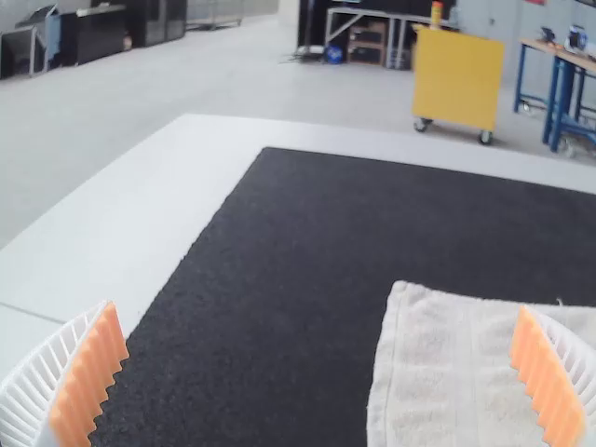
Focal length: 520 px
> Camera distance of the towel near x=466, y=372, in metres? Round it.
0.40 m
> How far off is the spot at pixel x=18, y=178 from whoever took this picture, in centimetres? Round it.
251 cm
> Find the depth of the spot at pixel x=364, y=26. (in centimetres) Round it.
654 cm
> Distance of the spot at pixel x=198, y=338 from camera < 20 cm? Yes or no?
no
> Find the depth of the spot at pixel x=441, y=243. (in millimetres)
618 mm
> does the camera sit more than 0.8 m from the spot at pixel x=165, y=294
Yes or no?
no
